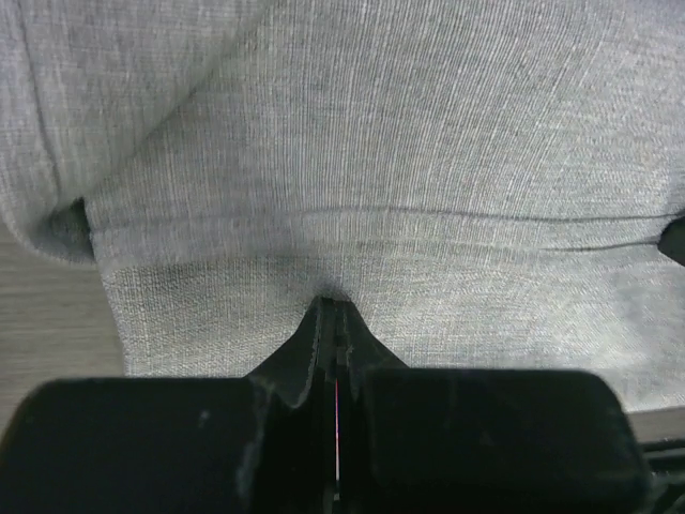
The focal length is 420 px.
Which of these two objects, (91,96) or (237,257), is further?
(237,257)

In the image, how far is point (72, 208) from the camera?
113 mm

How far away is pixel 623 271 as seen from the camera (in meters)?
0.166

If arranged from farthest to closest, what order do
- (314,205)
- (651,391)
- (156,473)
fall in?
(651,391) > (314,205) > (156,473)

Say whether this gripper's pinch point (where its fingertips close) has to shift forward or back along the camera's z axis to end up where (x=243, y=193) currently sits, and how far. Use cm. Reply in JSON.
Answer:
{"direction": "back", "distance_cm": 2.9}

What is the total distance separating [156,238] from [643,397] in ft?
0.764

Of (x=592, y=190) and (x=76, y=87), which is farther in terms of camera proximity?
(x=592, y=190)

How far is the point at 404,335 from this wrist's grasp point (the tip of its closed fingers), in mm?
31

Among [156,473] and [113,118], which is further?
[113,118]

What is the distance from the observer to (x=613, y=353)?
0.188 m

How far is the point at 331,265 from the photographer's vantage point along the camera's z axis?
0.138 metres

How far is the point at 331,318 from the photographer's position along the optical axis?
12.7 cm

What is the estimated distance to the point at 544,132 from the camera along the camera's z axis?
12.9cm

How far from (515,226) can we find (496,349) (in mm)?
58

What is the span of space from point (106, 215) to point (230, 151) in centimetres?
4.0

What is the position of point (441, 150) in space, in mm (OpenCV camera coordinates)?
(29, -33, 125)

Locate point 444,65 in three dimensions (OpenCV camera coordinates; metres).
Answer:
(0.027, -0.052, 0.113)

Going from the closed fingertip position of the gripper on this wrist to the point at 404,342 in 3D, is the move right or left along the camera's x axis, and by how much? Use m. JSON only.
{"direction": "right", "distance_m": 0.027}

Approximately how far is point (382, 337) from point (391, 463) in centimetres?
13.0

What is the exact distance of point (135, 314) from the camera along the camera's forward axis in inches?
5.28

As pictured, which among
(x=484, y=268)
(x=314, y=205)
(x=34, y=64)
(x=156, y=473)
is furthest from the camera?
(x=484, y=268)

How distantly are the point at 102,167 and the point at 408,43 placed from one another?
0.083 m

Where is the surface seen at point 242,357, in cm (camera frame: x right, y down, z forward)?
(-3.7, 3.5, 15.2)

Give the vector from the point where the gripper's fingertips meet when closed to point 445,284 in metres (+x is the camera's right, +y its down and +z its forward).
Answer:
(0.040, -0.009, 0.003)

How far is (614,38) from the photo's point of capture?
118 millimetres

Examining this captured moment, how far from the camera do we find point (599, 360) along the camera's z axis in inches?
7.42

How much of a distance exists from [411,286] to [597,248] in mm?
74
